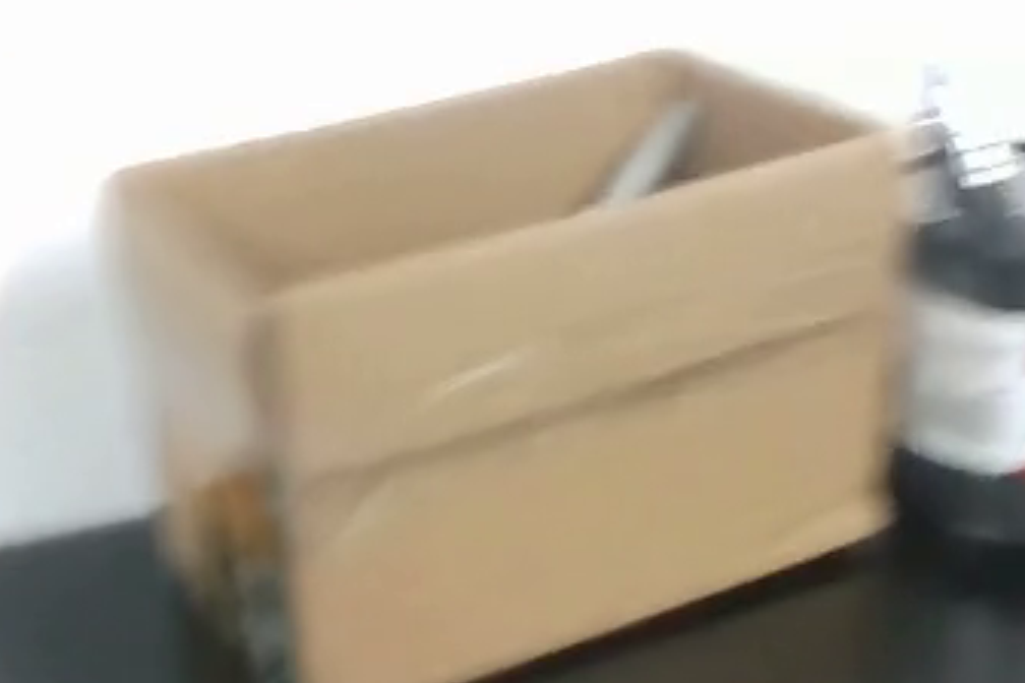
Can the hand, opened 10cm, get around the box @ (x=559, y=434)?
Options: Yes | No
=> No
